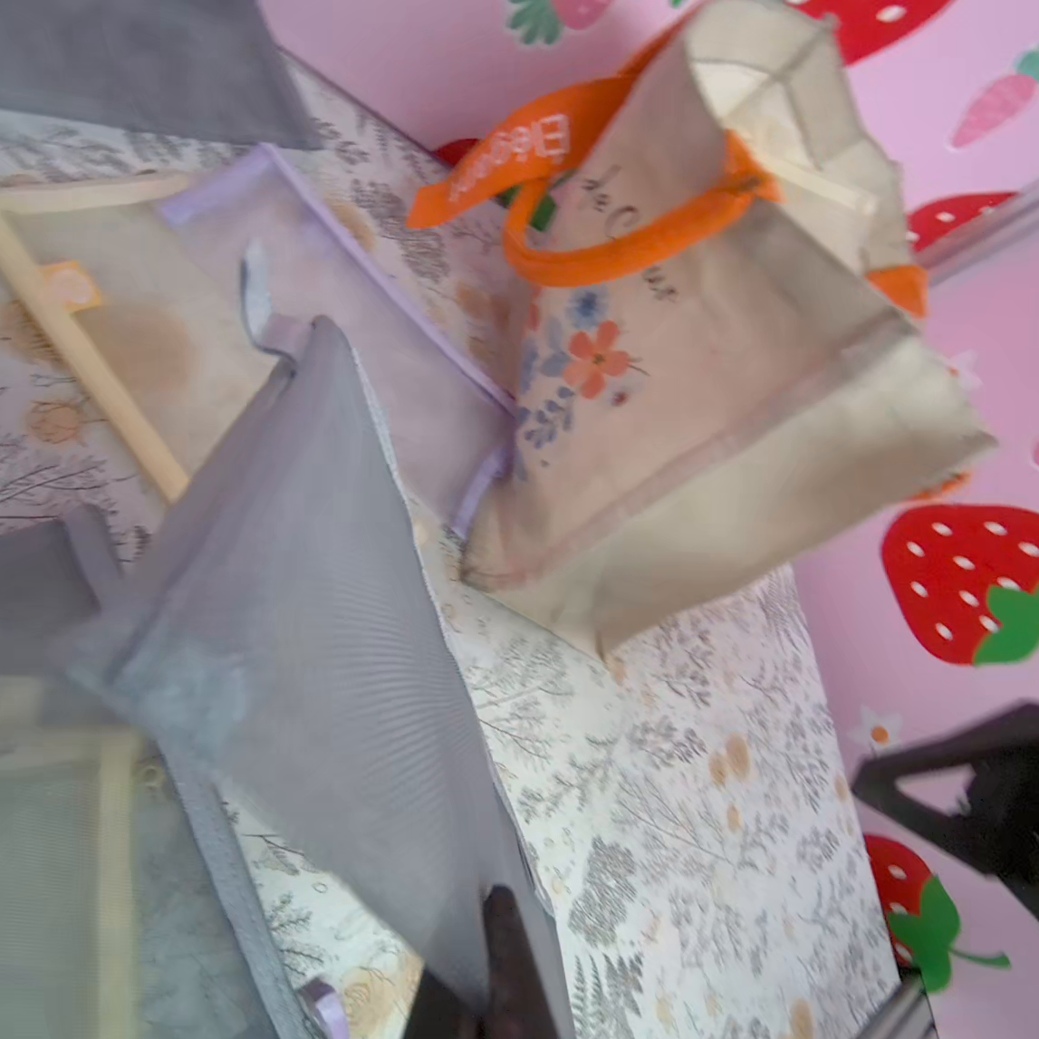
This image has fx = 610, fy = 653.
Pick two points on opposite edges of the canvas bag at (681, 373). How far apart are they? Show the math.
Real size ≈ 29.4 cm
Edges: (550, 94), (773, 569)
Apparent size = √((773 − 550)² + (569 − 94)²) = 525 px
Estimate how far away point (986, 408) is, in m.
0.669
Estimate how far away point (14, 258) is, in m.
0.262
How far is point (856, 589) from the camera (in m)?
0.736
